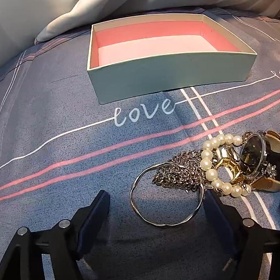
camera range to the surface at (124, 108)	16.4 cm
depth gap the surface at (153, 198) vs the surface at (64, 273)	7.2 cm
camera depth of the surface at (114, 127)	15.1 cm
the surface at (113, 176) range from camera	12.7 cm
